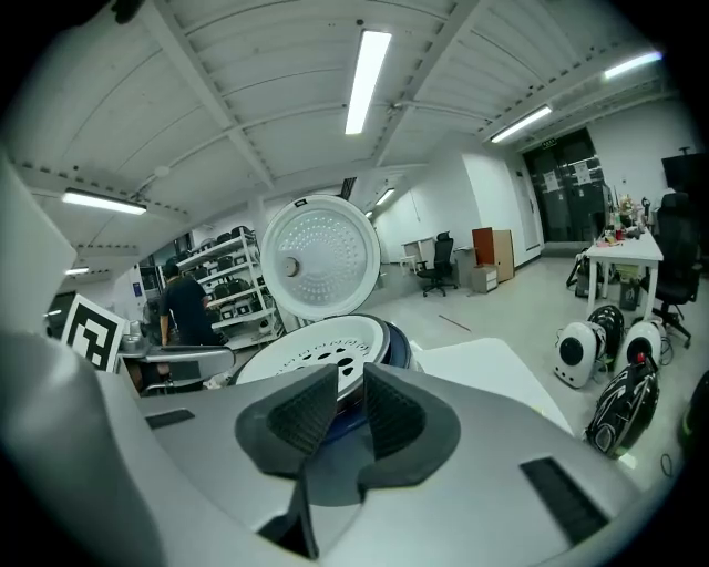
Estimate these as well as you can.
Please verify whether the lens is less than 0.62 m from the round lid @ 322,260. Return JSON. -> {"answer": true}
Please verify whether the lens is less than 4 m from the surface at 352,151. Return JSON. -> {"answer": true}
Please verify whether the lens is less than 5 m from the surface at 248,303. Return JSON. -> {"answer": true}
Please verify whether the lens is less than 3 m from the surface at 390,177. Return JSON. -> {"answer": false}
Please verify whether the lens is less than 10 m from the surface at 370,203. Return JSON. -> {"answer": true}
Please verify whether the lens is less than 1.4 m from the surface at 239,281. Return JSON. -> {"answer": false}
The surface at 248,303 is how far from the round lid @ 322,260 in m? Return JSON. -> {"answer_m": 2.82}
Quick check: how far is the surface at 239,281 from the surface at 408,208 in m? Return JSON. -> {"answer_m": 4.30}
